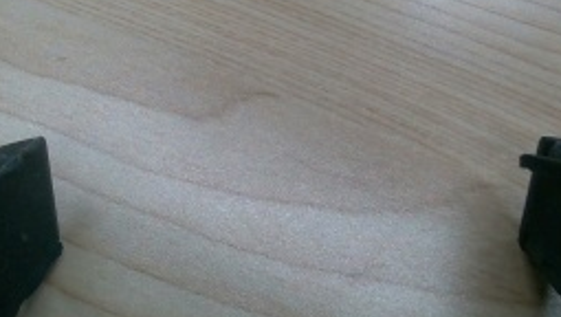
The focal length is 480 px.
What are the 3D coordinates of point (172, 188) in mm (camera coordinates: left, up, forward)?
(23, -6, 101)

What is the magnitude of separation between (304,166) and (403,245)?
2.6 centimetres

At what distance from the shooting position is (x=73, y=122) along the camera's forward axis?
10.5 centimetres

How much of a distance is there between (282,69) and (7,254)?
0.232 ft

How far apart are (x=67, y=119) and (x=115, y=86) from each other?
0.044ft

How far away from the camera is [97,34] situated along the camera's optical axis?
115 mm

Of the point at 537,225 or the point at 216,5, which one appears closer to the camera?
the point at 537,225

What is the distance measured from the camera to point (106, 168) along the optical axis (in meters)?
0.102

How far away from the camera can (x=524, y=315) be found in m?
0.096

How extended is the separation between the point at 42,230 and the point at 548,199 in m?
0.083

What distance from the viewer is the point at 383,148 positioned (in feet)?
0.352

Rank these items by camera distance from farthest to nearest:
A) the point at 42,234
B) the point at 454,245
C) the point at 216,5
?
1. the point at 216,5
2. the point at 454,245
3. the point at 42,234

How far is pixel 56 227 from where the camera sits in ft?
0.300

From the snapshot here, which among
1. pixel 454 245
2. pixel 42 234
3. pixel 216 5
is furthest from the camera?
pixel 216 5

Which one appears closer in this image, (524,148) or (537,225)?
(537,225)

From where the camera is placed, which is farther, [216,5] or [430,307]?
[216,5]

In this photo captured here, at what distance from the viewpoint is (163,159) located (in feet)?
0.339

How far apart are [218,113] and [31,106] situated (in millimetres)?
43

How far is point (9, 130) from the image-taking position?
4.08 inches

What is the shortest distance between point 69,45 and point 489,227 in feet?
0.342

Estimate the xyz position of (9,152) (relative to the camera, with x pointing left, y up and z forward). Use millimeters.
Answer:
(42, 1, 72)

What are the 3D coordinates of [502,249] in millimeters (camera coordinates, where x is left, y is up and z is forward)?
(-44, -18, 100)

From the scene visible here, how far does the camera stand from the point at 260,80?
112mm
